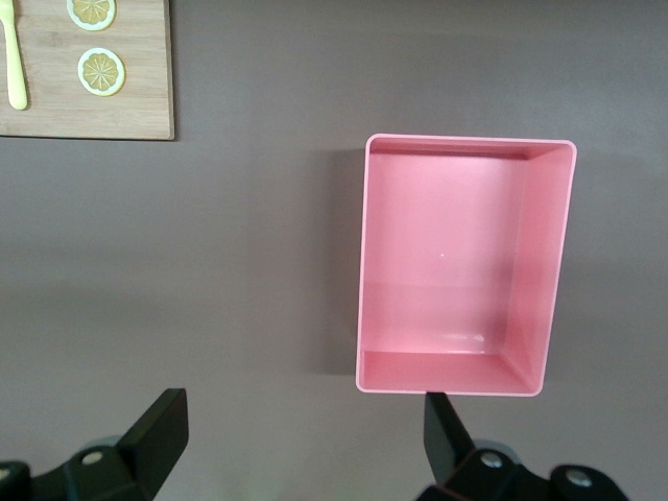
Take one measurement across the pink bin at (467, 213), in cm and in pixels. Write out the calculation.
True size ≈ 25.6 cm
Edge pixels: (361, 261), (559, 270)
Apparent size = √((559 - 361)² + (270 - 261)²) = 198 px
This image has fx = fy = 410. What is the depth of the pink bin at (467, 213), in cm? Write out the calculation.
Distance from the camera = focal length · true size / apparent size = 410 · 25.6 / 198 = 53.0 cm
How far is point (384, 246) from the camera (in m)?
0.580
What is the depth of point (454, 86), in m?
0.537
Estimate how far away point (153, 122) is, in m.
0.539
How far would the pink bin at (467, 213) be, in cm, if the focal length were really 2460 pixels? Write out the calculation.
Distance from the camera = focal length · true size / apparent size = 2460 · 25.6 / 198 = 318.1 cm
